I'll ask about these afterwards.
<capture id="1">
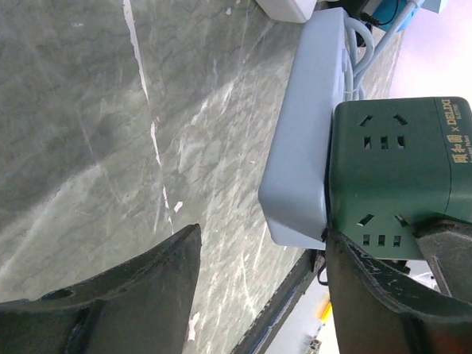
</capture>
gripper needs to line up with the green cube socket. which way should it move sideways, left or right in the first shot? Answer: right
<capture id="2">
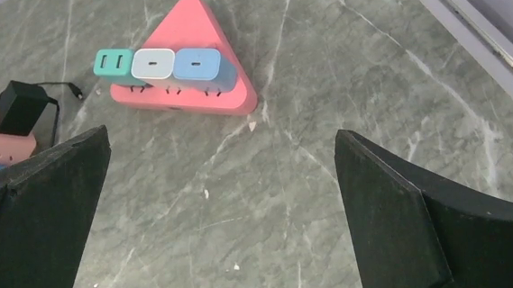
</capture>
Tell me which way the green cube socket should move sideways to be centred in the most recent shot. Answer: right
